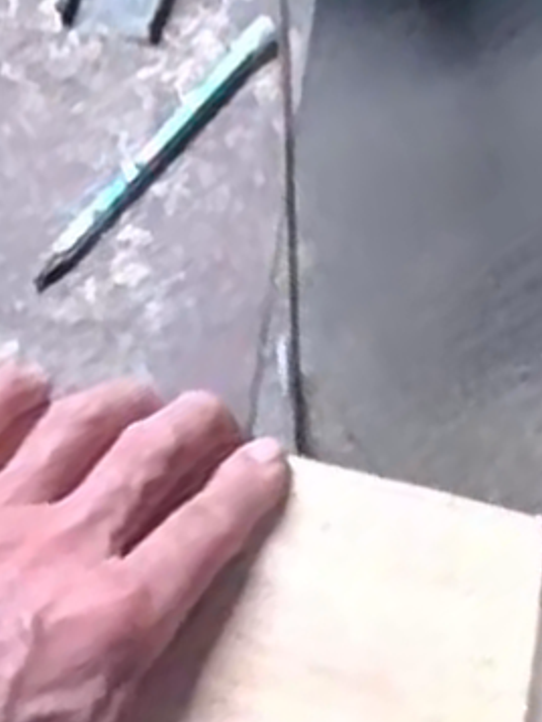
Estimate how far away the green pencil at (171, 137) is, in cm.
58.5
